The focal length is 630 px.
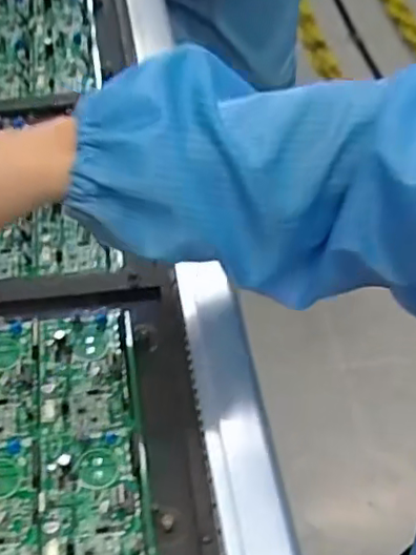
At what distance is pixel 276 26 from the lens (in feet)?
4.354

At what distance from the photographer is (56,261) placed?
1.835 feet

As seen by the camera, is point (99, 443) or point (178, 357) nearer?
point (99, 443)

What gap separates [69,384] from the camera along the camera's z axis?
1.556 ft

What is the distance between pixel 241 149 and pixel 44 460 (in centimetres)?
24.5

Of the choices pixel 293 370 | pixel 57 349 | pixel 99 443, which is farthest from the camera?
pixel 293 370

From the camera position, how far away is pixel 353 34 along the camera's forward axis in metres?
2.272

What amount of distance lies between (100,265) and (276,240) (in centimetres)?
19.2

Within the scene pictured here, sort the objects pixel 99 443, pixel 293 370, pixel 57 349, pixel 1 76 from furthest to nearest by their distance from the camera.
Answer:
1. pixel 293 370
2. pixel 1 76
3. pixel 57 349
4. pixel 99 443

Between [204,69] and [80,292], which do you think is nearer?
[204,69]

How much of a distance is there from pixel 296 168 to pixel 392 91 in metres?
0.080

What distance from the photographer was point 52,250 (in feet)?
1.855

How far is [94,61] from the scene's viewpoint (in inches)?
30.01

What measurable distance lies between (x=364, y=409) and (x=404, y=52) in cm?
144.2

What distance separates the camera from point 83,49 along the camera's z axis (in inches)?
30.46

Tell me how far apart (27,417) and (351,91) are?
310 millimetres

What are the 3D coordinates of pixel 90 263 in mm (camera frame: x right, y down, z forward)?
(-104, -12, 564)

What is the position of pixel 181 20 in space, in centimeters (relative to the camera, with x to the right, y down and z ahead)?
(-5.2, -44.4, 121.1)

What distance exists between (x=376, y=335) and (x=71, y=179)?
1.041 metres

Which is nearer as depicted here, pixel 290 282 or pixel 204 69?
pixel 204 69

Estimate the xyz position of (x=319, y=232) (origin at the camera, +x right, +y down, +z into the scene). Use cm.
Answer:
(7.3, -2.7, 44.1)

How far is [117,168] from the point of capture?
0.382 meters

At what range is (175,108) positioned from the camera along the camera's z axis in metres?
0.382
